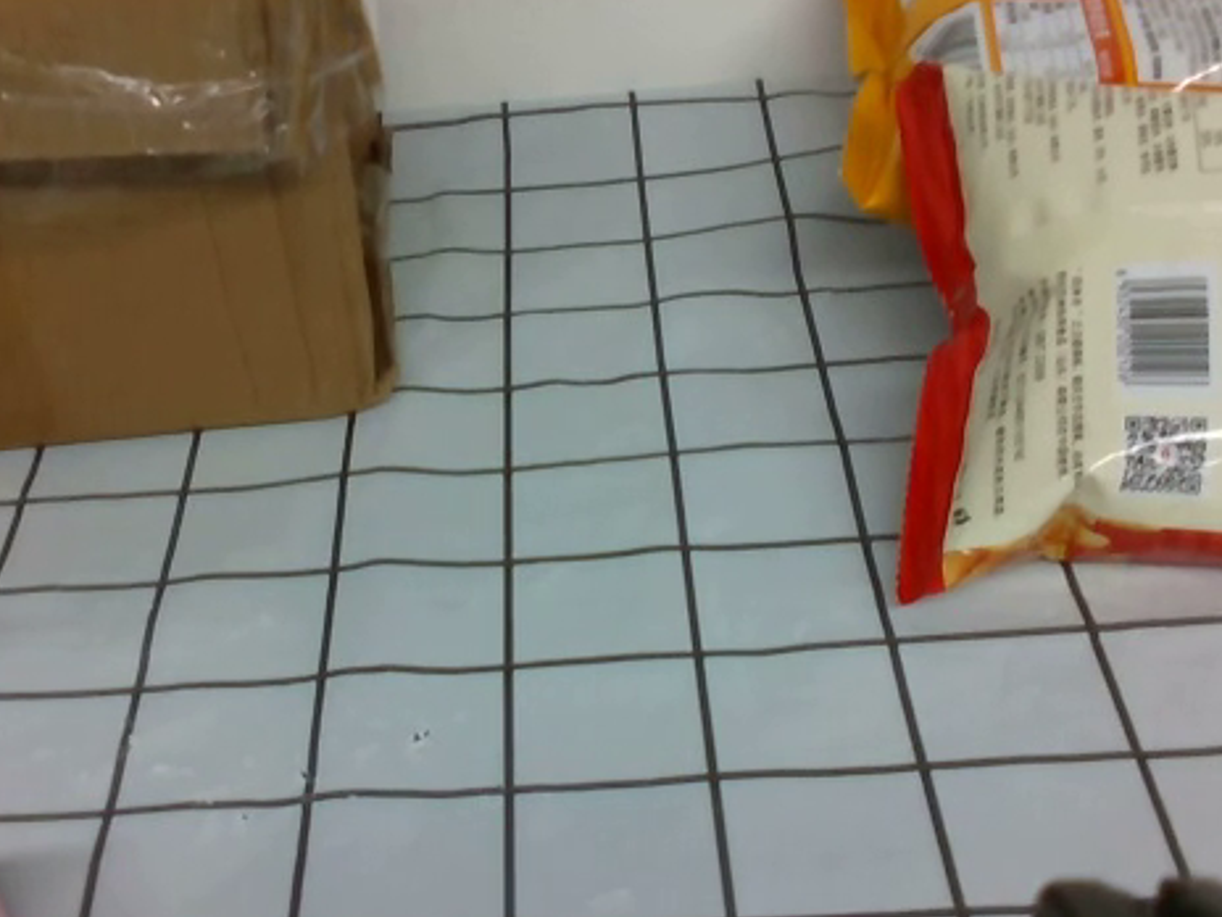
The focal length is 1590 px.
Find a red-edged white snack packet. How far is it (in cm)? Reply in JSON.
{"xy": [1139, 391], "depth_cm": 39.0}
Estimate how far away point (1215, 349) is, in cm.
38.9
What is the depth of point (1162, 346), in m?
0.39
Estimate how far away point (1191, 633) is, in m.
0.41
